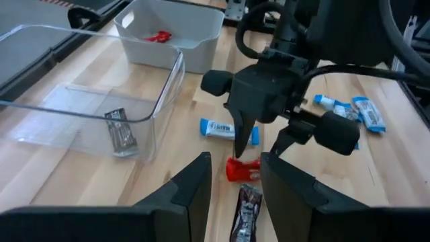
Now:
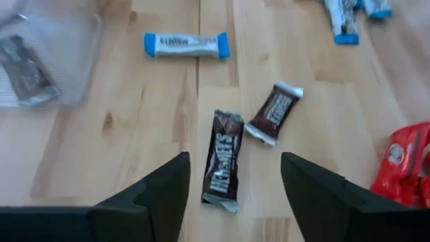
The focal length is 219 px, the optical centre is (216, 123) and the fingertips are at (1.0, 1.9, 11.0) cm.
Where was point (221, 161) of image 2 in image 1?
[244, 222]
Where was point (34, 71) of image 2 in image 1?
[127, 135]
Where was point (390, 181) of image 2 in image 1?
out of view
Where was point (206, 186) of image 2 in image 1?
[233, 240]
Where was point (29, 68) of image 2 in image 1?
[125, 133]
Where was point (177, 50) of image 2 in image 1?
[221, 134]
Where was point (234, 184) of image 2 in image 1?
[253, 240]
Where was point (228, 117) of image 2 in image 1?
[251, 190]
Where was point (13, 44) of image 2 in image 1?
[118, 114]
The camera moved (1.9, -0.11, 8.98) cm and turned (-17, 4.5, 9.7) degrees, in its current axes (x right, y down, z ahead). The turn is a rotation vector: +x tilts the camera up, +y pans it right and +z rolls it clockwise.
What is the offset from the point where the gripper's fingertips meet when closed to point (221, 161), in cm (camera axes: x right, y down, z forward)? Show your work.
Same point in image 1: (244, 222)
Lens distortion: small
With the camera's turn undone = (244, 222) rotated by (17, -4.5, -9.7) degrees = (235, 147)
Shift in x = 235 - 221 = 14 px
Pixels from centre = 235 - 216 = 19 px
Depth = (focal length * move right - pixels from centre * move ahead) / shift = (219 * 1.9 - 19 * 8.98) / 14 = (416.1 - 170.62) / 14 = 245.48 / 14 = 17.5 cm
Right of the camera = (x - centre x) * depth / focal length = (221 - 216) * 17.5 / 219 = 0.4 cm
Down from the camera = (y - centre y) * depth / focal length = (161 - 123) * 17.5 / 219 = 3.0 cm
From the fingertips = (right, down, depth) - fingertips = (0.4, 3.0, 17.5) - (1.0, 1.9, 11.0) = (-0.6, 1.1, 6.5) cm
Between the fingers? no
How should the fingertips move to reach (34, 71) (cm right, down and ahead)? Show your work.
Same point in image 1: (127, 135)
Lens distortion: small
With the camera's turn undone = (127, 135) rotated by (17, -4.5, -9.7) degrees = (102, 86)
Shift in x = 102 - 34 = 68 px
Pixels from centre = 102 - 216 = -114 px
Depth = (focal length * move right - pixels from centre * move ahead) / shift = (219 * 1.9 - (-114) * 8.98) / 68 = (416.1 - (-1023.72)) / 68 = 1439.82 / 68 = 21.2 cm
Right of the camera ≈ -18.0 cm
Down from the camera ≈ -5.1 cm
From the fingertips = (right, down, depth) - fingertips = (-18.0, -5.1, 21.2) - (1.0, 1.9, 11.0) = (-19.0, -7.0, 10.2) cm
Between the fingers? no
